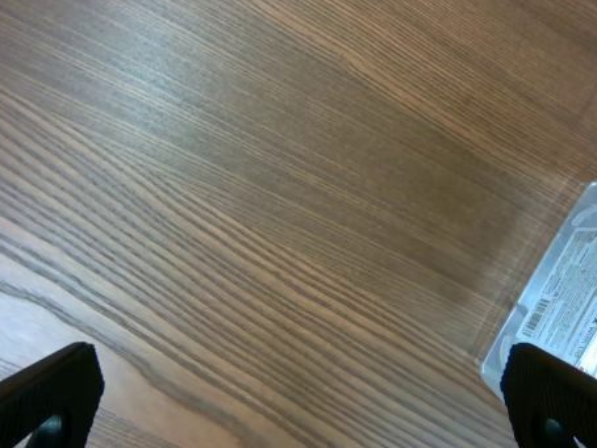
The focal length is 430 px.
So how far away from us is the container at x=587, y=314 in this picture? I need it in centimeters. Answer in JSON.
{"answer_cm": 22.6}

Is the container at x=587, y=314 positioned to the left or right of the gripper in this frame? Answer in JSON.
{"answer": "right"}

